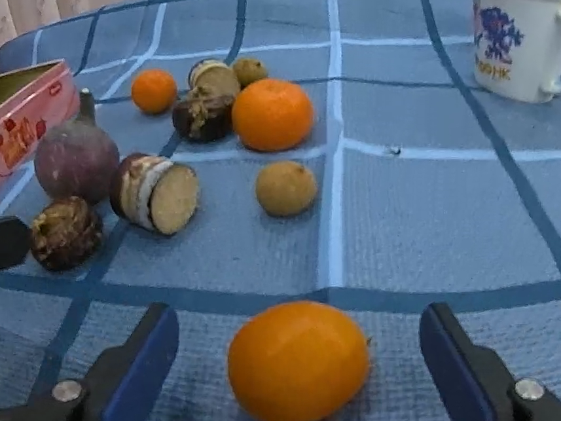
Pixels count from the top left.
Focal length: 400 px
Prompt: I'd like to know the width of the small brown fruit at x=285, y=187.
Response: 28 millimetres.

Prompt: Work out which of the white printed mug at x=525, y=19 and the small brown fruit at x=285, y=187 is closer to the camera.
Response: The small brown fruit.

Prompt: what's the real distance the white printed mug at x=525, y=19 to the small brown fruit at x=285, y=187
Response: 221 millimetres.

